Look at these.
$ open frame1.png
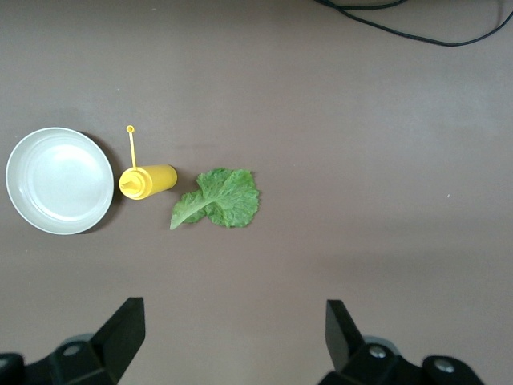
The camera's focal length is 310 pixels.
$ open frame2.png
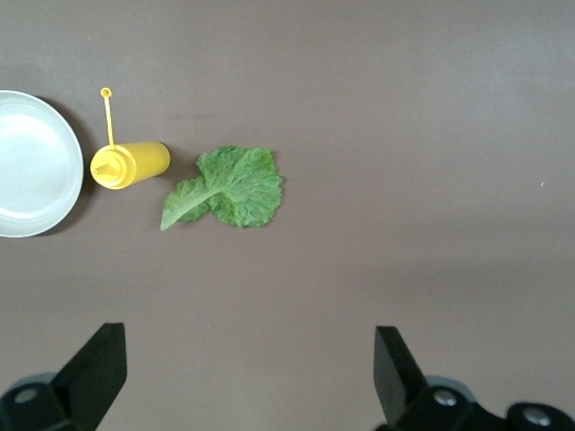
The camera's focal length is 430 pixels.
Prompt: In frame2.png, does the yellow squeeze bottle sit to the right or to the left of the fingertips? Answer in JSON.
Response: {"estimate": "left"}

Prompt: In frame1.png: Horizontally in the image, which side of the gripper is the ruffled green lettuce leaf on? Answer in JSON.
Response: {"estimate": "left"}

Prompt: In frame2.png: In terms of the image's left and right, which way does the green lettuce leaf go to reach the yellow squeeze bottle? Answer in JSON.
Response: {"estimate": "left"}

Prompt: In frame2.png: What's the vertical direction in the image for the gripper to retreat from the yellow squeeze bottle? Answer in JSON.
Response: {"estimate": "down"}

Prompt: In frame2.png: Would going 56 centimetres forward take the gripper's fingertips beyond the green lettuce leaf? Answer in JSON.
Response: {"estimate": true}

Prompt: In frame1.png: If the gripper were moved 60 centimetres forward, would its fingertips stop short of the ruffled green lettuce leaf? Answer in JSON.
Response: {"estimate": false}

